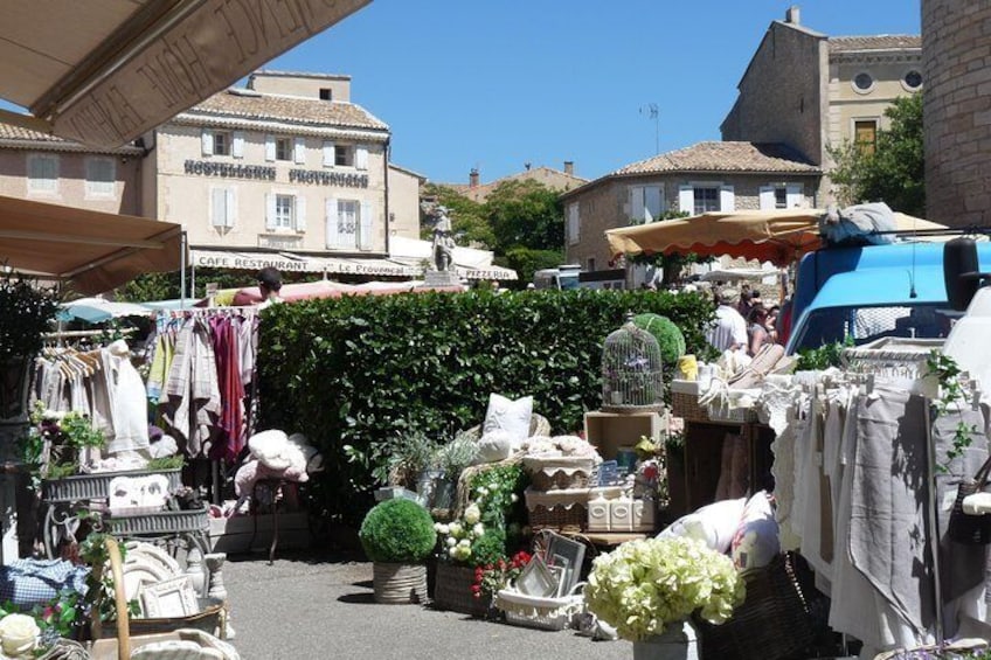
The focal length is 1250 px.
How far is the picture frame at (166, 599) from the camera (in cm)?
595.3
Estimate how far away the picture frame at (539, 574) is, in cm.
812.5
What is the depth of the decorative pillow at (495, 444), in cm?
939.1
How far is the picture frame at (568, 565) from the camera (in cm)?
812.5
